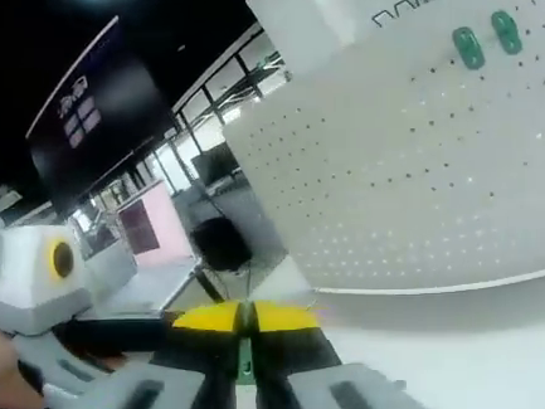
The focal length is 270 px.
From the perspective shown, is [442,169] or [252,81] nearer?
[442,169]

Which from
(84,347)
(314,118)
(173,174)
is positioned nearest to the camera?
(84,347)

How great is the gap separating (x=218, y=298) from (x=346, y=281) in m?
0.548

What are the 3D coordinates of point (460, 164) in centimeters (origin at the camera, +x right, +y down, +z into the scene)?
(21.4, -3.8, 24.6)

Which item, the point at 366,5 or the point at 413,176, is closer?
the point at 413,176

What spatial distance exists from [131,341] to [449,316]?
382mm

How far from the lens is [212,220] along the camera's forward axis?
2649mm

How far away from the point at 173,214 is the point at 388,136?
566mm

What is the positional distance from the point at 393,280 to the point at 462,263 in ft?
0.399

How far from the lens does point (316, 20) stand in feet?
7.125

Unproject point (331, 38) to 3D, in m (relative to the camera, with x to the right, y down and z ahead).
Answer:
(0.627, -1.594, 2.199)

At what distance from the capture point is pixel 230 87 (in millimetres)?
4201

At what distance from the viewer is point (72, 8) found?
1.284 m

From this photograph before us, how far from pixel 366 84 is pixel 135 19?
9.248ft

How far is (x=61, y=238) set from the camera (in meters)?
0.126

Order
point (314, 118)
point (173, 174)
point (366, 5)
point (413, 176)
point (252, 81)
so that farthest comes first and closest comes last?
point (173, 174) → point (252, 81) → point (366, 5) → point (314, 118) → point (413, 176)

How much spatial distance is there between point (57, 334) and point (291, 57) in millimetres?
2955

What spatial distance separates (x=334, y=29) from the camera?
7.011ft

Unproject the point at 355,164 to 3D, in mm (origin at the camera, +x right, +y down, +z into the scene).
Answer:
(108, -50, 331)

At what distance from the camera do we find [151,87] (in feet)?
1.609

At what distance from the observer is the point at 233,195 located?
2604 mm

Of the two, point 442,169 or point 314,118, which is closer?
point 442,169

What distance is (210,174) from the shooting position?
117.34 inches
